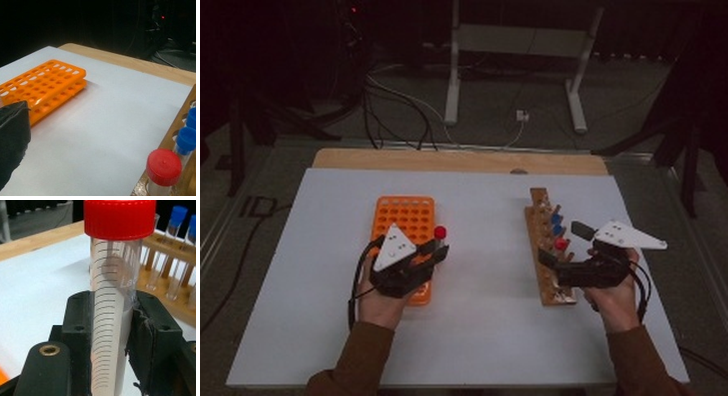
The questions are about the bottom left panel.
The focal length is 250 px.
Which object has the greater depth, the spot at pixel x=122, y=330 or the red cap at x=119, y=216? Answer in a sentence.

That's the spot at pixel x=122, y=330.

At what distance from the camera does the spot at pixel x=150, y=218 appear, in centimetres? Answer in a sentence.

The spot at pixel x=150, y=218 sits about 6.4 cm away.

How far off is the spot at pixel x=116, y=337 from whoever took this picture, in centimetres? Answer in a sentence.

The depth is 8.5 cm.

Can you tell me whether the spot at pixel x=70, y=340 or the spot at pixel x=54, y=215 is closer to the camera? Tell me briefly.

Should be the spot at pixel x=70, y=340.

